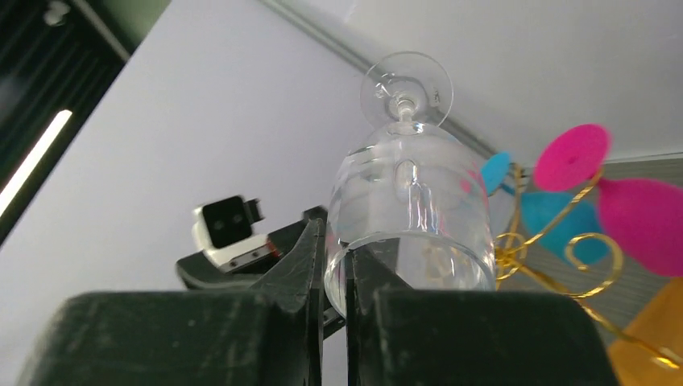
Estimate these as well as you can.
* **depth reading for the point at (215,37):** 0.753 m.
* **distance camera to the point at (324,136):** 0.818 m.
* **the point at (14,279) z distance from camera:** 0.655 m.
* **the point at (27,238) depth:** 0.661 m.
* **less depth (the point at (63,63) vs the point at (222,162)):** The point at (222,162).
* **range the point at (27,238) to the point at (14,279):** 0.080 m.
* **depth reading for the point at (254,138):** 0.776 m.
